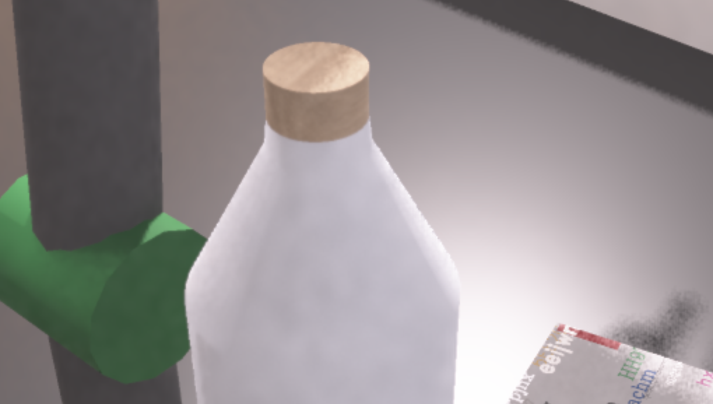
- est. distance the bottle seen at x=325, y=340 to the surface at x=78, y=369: 19.0 cm
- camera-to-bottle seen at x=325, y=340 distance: 34.7 cm
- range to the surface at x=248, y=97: 95.5 cm
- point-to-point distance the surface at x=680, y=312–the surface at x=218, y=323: 44.4 cm
